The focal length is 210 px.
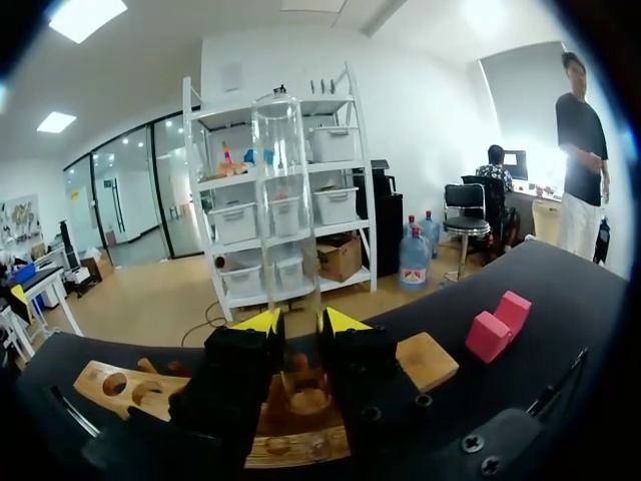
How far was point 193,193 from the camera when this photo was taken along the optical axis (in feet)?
3.77

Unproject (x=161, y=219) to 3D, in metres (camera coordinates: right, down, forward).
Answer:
(-2.276, -0.203, 2.753)

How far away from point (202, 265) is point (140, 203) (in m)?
1.94

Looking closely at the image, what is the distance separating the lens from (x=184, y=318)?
57.89 inches

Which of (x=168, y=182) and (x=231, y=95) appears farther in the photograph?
(x=168, y=182)

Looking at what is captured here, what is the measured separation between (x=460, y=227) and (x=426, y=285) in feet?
2.07

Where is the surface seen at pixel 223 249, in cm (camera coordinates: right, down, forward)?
(-52.2, 10.1, 125.8)

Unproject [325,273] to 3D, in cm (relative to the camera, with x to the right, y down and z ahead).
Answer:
(13.2, 29.7, 154.7)

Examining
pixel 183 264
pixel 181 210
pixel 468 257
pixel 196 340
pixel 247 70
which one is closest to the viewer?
pixel 196 340

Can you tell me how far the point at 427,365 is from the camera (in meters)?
0.08

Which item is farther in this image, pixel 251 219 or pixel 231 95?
pixel 231 95

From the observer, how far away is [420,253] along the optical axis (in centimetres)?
139.3

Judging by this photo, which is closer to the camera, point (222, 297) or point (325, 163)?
point (325, 163)

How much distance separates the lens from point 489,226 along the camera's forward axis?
1004 mm

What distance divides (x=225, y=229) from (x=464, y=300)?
1261 mm

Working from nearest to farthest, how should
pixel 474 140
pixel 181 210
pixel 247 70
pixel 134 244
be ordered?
pixel 247 70 → pixel 474 140 → pixel 181 210 → pixel 134 244

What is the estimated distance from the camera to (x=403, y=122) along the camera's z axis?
1737 mm

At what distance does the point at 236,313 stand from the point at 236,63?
2.13 m

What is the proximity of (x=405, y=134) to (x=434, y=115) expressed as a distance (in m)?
0.53

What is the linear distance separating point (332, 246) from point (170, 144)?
9.477 feet

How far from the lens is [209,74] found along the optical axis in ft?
4.38

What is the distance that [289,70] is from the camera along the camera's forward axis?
57.49 inches

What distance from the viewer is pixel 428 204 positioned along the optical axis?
6.580 feet
